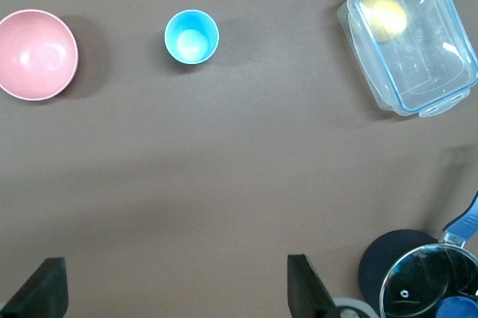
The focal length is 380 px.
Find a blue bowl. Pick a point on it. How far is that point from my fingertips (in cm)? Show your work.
Where the fingertips would meet: at (178, 260), depth ≈ 16.4 cm
Blue bowl: at (191, 34), depth ≈ 59.7 cm
Ahead = object depth − fingertip depth = 59.7 − 16.4 = 43.3 cm
Right of the fingertips ≈ -0.8 cm
Down from the fingertips ≈ -20.2 cm
Distance = √(ahead² + right² + down²) = √(43.3² + (-0.8)² + (-20.2)²) = 47.8 cm
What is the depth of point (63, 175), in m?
0.612
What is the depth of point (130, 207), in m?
0.616
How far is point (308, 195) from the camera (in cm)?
62.0
